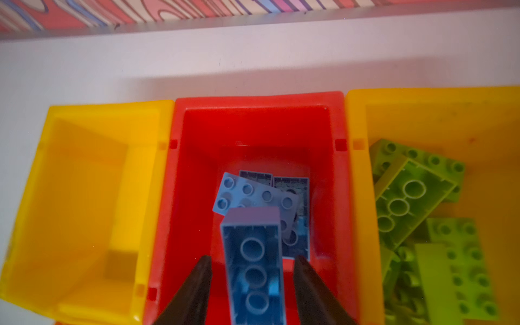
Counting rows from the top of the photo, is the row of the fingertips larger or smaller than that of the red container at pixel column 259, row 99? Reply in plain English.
The row number is larger for the fingertips.
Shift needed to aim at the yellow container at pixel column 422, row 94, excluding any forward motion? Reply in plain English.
Go 105 mm to the right and 73 mm up.
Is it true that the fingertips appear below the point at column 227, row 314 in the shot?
No.
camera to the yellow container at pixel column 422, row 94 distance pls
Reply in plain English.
It's 109 mm away.
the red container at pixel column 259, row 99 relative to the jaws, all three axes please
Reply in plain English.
About 8 mm to the right, 67 mm up and 70 mm forward.
